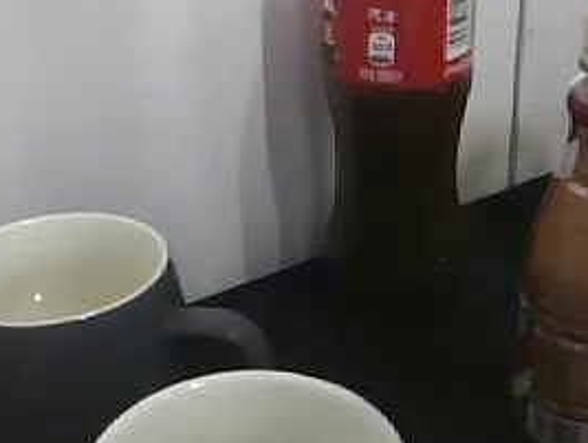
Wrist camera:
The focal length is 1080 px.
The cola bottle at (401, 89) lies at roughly 16.6 inches from the camera.
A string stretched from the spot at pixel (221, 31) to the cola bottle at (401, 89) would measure 3.3 inches.
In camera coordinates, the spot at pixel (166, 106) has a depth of 17.8 inches.
